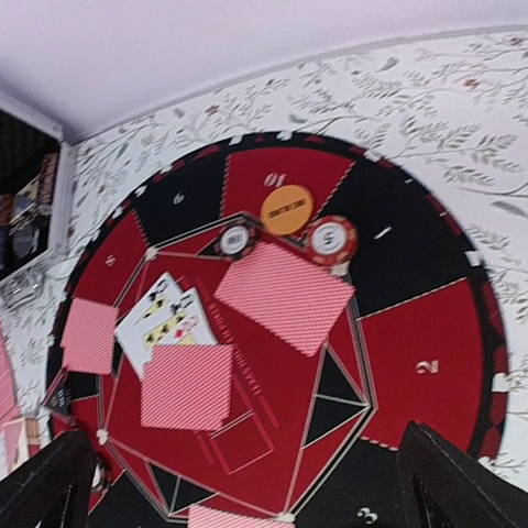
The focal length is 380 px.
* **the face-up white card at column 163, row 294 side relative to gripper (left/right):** left
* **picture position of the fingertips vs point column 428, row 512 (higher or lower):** higher
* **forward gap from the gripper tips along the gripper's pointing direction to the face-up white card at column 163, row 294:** 26 centimeters
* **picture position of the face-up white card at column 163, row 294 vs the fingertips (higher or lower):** higher
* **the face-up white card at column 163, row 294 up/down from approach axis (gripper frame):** 10 centimeters down
